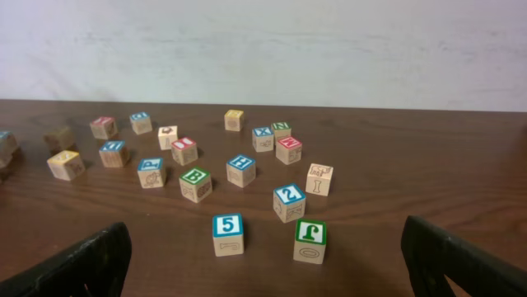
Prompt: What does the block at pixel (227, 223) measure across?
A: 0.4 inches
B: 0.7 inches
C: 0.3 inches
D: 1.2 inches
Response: D

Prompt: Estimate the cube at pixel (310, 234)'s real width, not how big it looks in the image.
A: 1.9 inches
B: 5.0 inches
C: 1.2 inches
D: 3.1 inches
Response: C

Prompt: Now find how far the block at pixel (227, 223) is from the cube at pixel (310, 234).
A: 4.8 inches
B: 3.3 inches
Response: B

